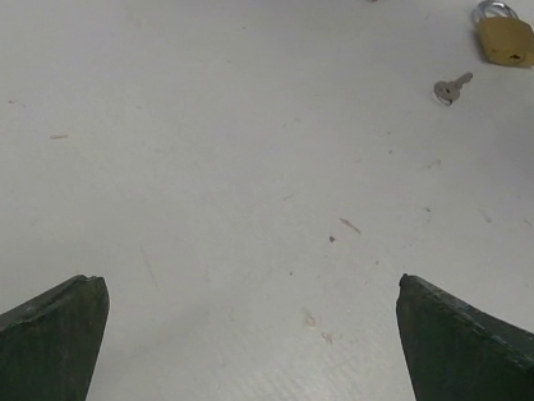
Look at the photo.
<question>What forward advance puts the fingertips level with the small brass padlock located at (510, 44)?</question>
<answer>29.1 cm.</answer>
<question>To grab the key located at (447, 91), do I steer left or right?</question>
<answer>Right.</answer>
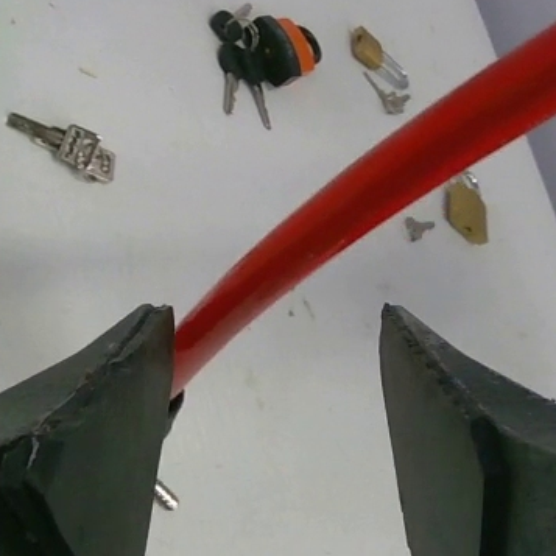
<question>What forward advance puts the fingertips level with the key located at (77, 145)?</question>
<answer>13.4 cm.</answer>
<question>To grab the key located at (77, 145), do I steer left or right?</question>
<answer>Left.</answer>
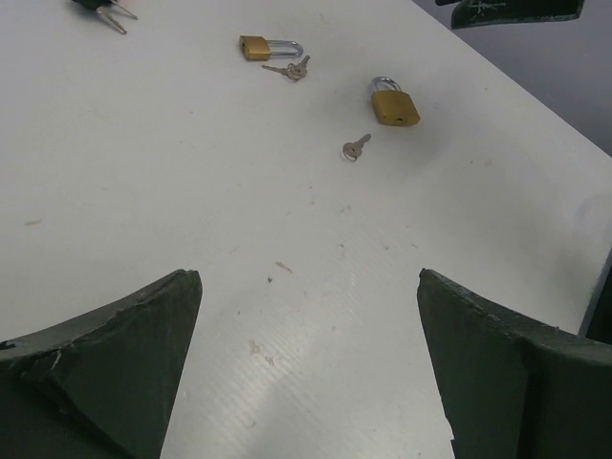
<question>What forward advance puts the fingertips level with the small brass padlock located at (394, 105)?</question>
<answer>29.5 cm.</answer>
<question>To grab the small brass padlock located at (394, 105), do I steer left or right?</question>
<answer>Right.</answer>
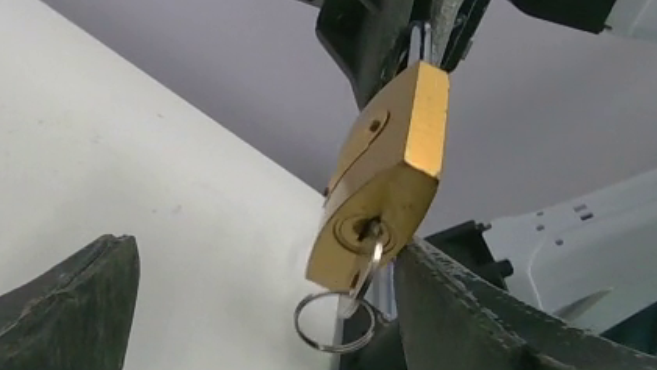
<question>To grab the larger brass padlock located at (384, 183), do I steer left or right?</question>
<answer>Right.</answer>
